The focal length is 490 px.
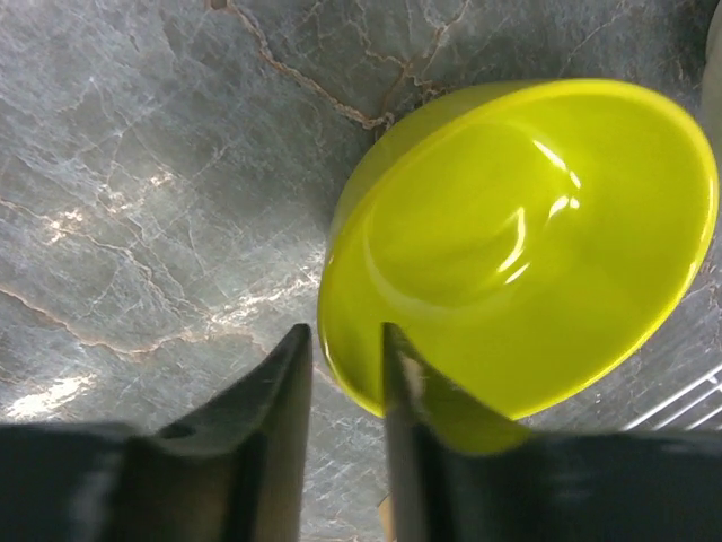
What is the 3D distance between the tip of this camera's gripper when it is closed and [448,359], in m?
0.046

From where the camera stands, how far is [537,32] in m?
0.146

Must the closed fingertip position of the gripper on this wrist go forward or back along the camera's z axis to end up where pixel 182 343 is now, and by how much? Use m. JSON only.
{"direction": "forward", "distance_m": 0.033}

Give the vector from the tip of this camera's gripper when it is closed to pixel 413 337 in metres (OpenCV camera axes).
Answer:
(0.024, 0.004, 0.025)

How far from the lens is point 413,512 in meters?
0.073

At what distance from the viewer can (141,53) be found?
0.395ft

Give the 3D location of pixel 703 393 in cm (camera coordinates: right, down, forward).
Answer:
(23.2, 8.3, 33.3)

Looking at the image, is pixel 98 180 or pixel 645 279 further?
pixel 645 279

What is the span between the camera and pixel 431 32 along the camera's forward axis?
137 millimetres

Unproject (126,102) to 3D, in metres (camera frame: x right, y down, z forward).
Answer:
(-0.062, -0.044, 0.126)

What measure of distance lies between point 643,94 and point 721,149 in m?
0.050

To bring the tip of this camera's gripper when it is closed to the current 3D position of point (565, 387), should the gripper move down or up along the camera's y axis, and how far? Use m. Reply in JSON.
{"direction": "down", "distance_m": 0.021}

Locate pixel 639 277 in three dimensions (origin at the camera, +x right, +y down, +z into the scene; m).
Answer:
(0.090, 0.002, 0.159)

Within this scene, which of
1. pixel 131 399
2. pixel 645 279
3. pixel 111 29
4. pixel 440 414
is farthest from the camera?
pixel 131 399

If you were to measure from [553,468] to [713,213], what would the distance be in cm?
13.6

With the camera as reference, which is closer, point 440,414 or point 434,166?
point 440,414

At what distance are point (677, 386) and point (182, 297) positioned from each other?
12.25 inches

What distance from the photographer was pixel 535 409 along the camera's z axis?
0.548ft

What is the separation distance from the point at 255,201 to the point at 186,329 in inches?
2.30

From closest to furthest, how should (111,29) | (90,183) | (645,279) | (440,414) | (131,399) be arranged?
(440,414) < (111,29) < (90,183) < (645,279) < (131,399)

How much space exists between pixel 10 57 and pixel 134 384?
0.121 m

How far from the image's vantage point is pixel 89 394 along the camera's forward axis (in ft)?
0.606

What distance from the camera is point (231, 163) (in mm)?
144

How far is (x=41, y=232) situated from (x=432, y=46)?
0.415ft

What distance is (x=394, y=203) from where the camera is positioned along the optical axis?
0.157m

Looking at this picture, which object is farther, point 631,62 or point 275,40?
point 631,62

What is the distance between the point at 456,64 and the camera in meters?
0.145
